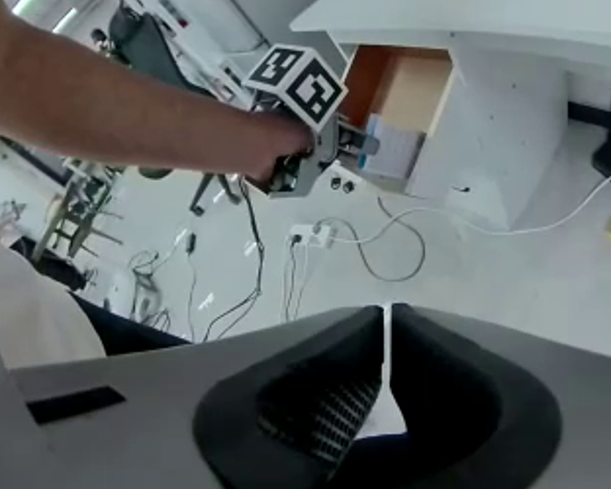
nearer item, the spot at (196, 223) vs the spot at (449, 83):
the spot at (449, 83)
the spot at (492, 153) range from camera:
53 centimeters
Euclidean the spot at (492, 153)–the spot at (375, 210):
69 centimeters
farther of the spot at (375, 210) and the spot at (463, 276):
the spot at (375, 210)
